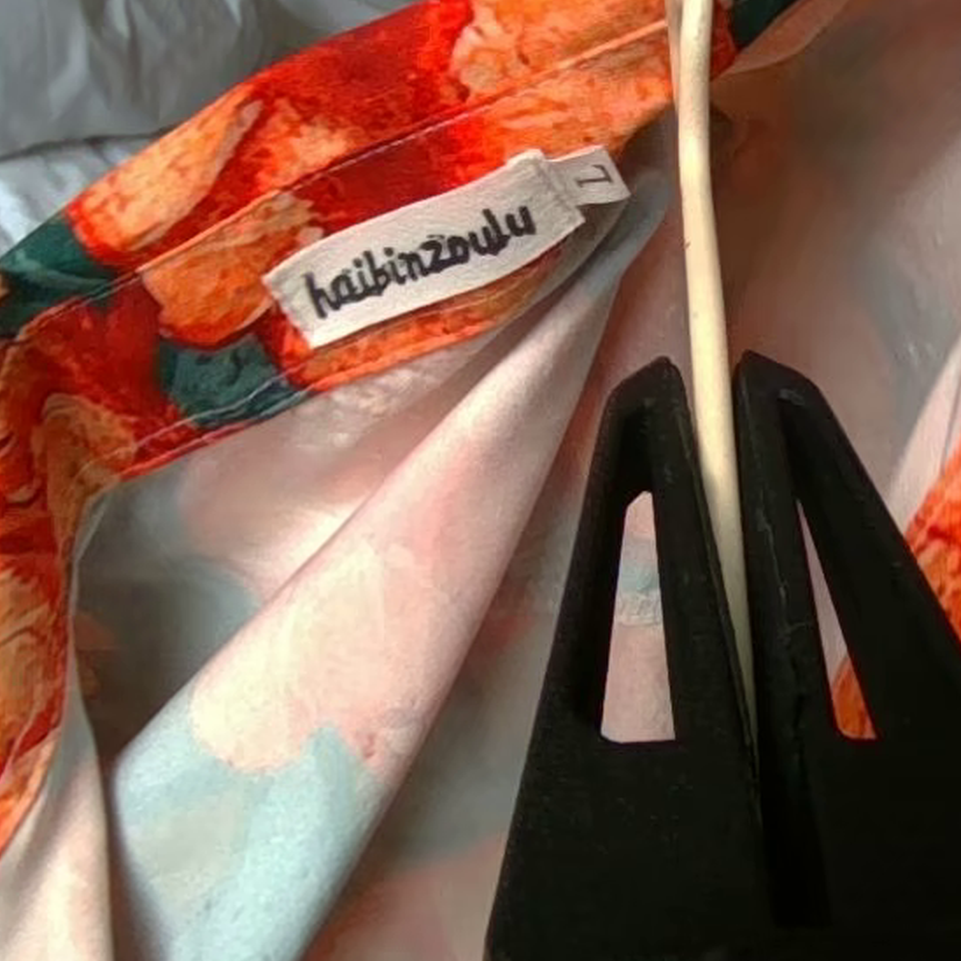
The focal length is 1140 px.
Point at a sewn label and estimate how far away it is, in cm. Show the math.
Location: (435, 248)
Opposite edges: (284, 313), (613, 174)
Apparent size = sqrt((613 - 284)^2 + (313 - 174)^2) = 357 px
True size: about 5.5 cm
Depth = focal length * true size / apparent size = 1140 * 5.5 / 357 = 17.6 cm
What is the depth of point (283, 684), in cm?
16.7
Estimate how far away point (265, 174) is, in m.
0.163
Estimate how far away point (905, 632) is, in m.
0.089
